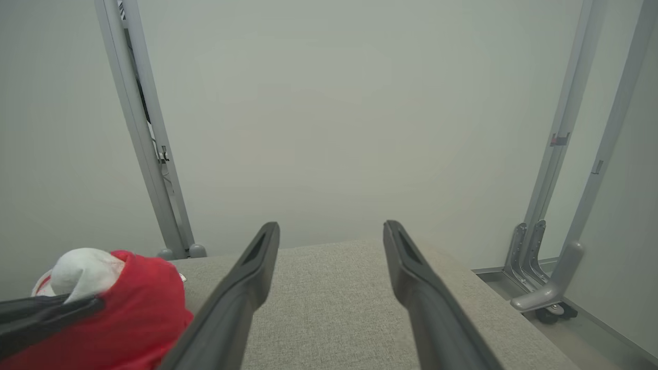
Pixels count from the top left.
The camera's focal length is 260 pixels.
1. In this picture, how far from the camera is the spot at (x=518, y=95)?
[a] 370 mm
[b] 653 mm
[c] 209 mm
b
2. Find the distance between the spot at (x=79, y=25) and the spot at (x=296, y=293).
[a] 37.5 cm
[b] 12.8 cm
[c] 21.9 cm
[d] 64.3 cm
d
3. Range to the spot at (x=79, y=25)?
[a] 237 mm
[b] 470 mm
b
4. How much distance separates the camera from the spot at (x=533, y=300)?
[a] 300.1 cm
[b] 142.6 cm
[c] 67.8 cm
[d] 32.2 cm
c
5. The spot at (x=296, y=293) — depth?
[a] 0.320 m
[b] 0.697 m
a
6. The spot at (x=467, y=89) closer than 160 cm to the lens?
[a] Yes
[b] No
a
